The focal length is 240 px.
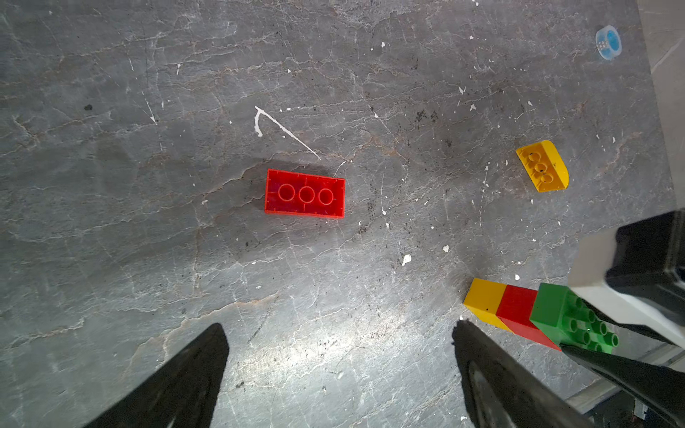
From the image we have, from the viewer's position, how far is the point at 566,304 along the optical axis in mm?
175

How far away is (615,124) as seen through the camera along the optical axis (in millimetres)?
409

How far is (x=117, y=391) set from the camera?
158mm

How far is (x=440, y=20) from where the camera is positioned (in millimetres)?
292

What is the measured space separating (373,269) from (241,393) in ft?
0.455

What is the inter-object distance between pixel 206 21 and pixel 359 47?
140mm

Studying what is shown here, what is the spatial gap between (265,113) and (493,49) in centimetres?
31.6

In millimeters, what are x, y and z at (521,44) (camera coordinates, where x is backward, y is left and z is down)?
(-343, -259, -215)

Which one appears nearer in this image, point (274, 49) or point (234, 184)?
point (234, 184)

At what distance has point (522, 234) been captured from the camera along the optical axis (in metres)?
0.303

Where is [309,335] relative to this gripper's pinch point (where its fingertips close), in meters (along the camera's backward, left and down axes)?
(-0.108, 0.028, 0.054)

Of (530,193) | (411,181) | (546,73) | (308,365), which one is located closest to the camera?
(308,365)

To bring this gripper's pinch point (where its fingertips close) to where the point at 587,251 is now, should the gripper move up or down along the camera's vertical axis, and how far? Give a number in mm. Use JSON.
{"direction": "up", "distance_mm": 28}

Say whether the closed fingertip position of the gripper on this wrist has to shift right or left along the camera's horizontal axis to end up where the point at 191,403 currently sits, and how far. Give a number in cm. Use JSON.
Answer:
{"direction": "left", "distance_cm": 5.0}

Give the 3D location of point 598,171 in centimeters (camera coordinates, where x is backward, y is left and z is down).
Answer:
(-37.8, -40.7, -4.9)

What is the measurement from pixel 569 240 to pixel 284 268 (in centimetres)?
38.9

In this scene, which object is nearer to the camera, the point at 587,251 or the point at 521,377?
the point at 521,377

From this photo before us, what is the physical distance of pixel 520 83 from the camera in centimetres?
33.3

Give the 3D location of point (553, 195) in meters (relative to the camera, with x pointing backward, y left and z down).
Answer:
(-0.333, -0.295, -0.012)

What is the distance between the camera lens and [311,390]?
0.199 meters

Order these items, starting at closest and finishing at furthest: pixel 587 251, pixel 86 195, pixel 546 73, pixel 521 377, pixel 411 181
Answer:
pixel 521 377, pixel 587 251, pixel 86 195, pixel 411 181, pixel 546 73

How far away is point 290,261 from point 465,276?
7.59 inches

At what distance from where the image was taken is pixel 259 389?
0.611 feet

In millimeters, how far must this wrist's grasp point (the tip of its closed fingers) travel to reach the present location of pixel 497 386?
52

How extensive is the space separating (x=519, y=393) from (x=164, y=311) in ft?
0.674

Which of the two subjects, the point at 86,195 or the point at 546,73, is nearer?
the point at 86,195

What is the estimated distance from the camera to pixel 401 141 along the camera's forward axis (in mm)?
254
